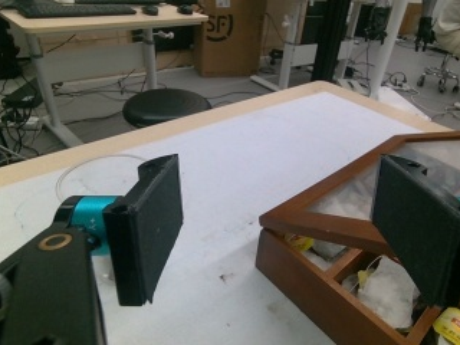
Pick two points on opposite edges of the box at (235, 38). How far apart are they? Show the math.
True size ~ 55.5 cm
Edge pixels: (194, 38), (260, 38)
Size in pixels = 260 - 194 = 66 px
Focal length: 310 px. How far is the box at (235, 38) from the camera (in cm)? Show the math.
Depth = focal length * true size / size in pixels = 310 * 55.5 / 66 = 260.7 cm
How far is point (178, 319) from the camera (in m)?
0.243
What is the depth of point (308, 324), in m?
0.251
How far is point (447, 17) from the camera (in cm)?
251.8
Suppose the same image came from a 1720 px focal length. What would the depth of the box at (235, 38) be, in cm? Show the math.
Depth = focal length * true size / size in pixels = 1720 * 55.5 / 66 = 1446.4 cm
